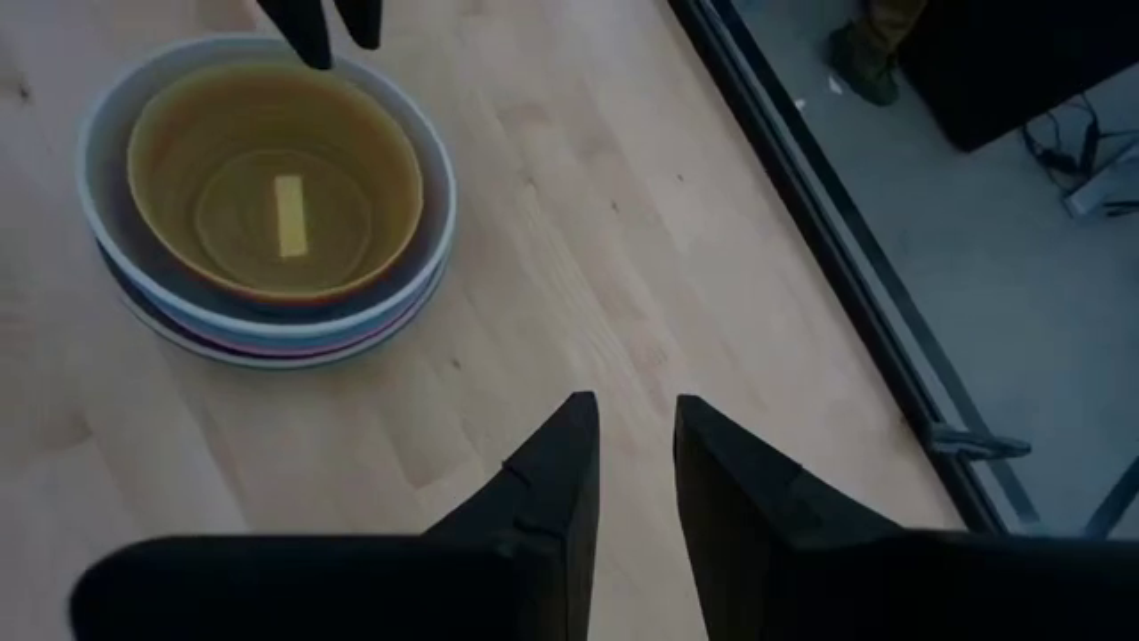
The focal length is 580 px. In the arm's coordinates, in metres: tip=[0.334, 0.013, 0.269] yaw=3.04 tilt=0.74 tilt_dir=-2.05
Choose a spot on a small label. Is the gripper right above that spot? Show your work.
Small label: at (289, 214)
Spot straight below the gripper: (447, 484)
Offset right in the picture ≈ -0.101 m
Offset up in the picture ≈ 0.134 m
Picture right, in the arm's axes = (cos(yaw), sin(yaw)) = (cos(3.04), sin(3.04)) = (-0.995, 0.101)
Picture up, in the arm's axes = (-sin(yaw), cos(yaw)) = (-0.101, -0.995)
Move = offset right × picture right + offset up × picture up = -0.101 × (-0.995, 0.101) + 0.134 × (-0.101, -0.995) = (0.087, -0.144) m
Goal = tip + move = (0.334, 0.013) + (0.087, -0.144) = (0.421, -0.131) m
Length of the move = √(0.087² + (-0.144)²) = 0.168 m
Lined up (within 0.02 m)? 0.168 ≥ 0.02, so no
